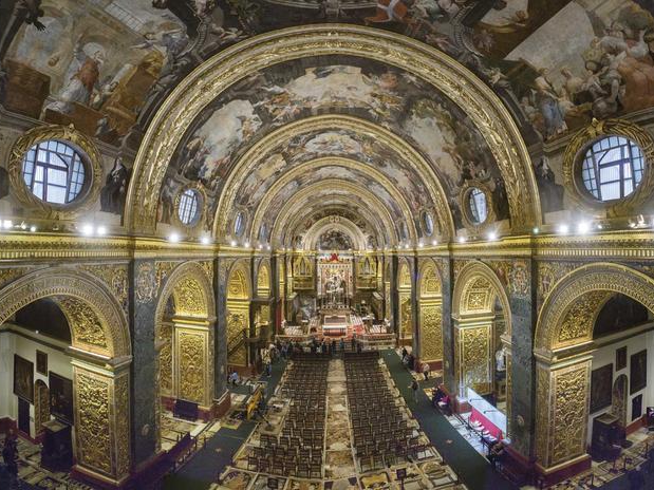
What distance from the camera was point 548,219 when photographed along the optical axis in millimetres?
9900

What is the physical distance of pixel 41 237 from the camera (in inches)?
299

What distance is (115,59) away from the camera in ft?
25.9

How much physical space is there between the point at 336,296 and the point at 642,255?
36519 millimetres

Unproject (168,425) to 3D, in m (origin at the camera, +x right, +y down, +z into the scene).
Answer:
(-6.96, 7.93, 14.53)

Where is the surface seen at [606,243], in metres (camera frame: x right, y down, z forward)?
(6.92, -0.04, 7.95)

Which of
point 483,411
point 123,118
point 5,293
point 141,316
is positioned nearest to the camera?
point 5,293

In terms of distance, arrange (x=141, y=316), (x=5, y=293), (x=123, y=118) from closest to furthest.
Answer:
(x=5, y=293) < (x=123, y=118) < (x=141, y=316)

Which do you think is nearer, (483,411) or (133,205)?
(133,205)

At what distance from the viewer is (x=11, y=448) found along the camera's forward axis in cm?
1143

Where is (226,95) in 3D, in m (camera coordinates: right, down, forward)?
(-3.47, -5.19, 11.42)

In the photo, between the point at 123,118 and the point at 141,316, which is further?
the point at 141,316

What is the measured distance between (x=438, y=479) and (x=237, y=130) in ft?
48.8

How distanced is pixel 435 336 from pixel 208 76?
1920cm

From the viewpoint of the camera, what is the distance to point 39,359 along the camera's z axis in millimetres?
12546

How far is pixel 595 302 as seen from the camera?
32.6 ft

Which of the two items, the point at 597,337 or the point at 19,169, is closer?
the point at 19,169

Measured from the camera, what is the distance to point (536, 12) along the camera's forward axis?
22.9 feet

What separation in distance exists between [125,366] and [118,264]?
313 centimetres

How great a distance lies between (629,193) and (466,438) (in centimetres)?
1102

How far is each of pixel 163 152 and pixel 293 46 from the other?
5307 mm

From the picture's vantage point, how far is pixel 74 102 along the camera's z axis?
7.77 meters

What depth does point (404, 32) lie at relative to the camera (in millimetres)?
8915
